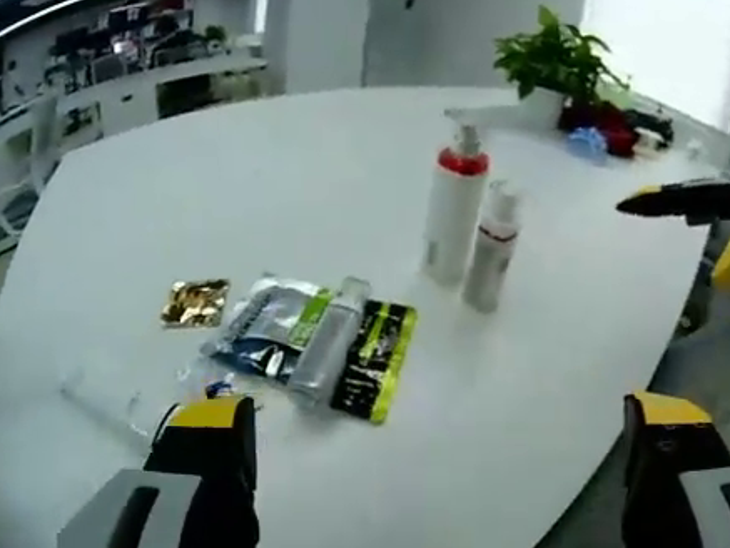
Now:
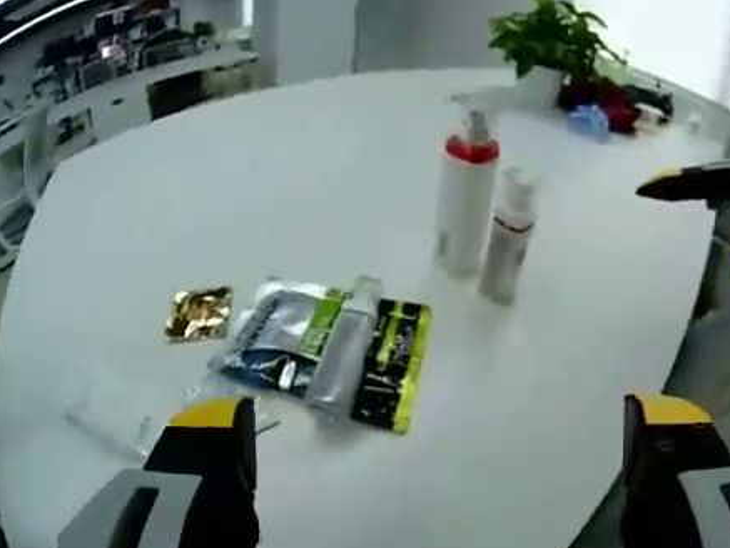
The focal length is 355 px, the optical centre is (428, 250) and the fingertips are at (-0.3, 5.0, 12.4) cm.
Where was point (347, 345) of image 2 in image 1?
[333, 339]
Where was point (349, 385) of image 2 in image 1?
[332, 375]
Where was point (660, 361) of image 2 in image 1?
[640, 375]
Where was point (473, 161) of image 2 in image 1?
[464, 173]
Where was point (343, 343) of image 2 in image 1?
[329, 337]
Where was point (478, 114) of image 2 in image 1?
[470, 129]
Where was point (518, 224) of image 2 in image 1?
[502, 233]
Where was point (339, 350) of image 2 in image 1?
[325, 343]
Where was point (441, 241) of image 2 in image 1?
[430, 250]
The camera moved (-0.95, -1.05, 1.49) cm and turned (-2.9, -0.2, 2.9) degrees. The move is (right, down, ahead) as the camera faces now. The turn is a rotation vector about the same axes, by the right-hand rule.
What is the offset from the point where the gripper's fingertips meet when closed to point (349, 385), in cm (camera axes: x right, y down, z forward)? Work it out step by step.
Same point in image 1: (332, 375)
Lens distortion: small
Without the rotation = (332, 375) rotated by (2.9, 0.2, -2.9) degrees = (341, 360)
Shift in y = 360 - 385 = -25 px
Pixels from centre = 360 - 250 = 110 px
Depth = (focal length · move down - pixels from centre · move ahead) / shift = (355 · (-1.05) - 110 · 1.49) / (-25) = (-372.75 - 163.9) / (-25) = -536.65 / (-25) = 21.5 cm
Right of the camera ≈ -5.1 cm
Down from the camera ≈ 8.7 cm
From the fingertips = (right, down, depth) - fingertips = (-5.1, 8.7, 21.5) - (-0.3, 5.0, 12.4) = (-4.8, 3.7, 9.1) cm
Is that point where the fingertips would close? no
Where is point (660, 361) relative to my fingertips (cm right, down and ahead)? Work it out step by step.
Same point in image 1: (640, 375)
Lens distortion: too large to triangulate
Depth by eye ≈ 26.9 cm
Right of the camera ≈ 21.8 cm
Down from the camera ≈ 10.4 cm
From the fingertips = (right, down, depth) - fingertips = (21.8, 10.4, 26.9) - (-0.3, 5.0, 12.4) = (22.1, 5.4, 14.5) cm
Is that point where the fingertips would close? no
